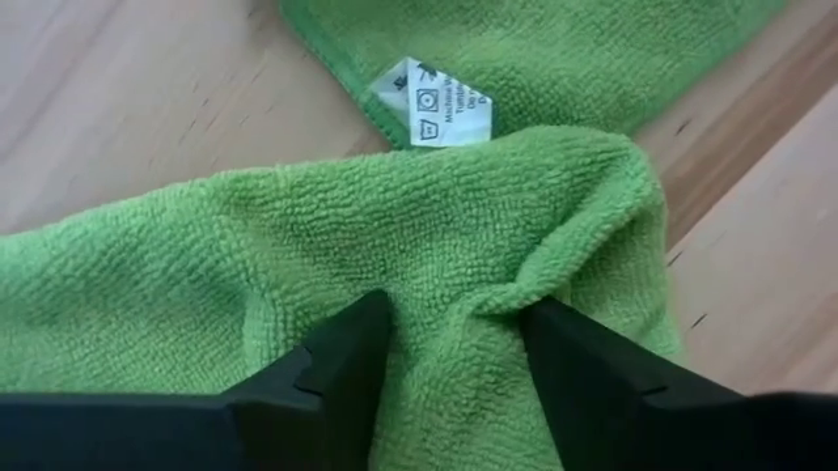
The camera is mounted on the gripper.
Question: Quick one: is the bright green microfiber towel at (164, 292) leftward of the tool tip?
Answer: yes

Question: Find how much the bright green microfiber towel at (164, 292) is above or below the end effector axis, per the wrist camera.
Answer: 10 millimetres up

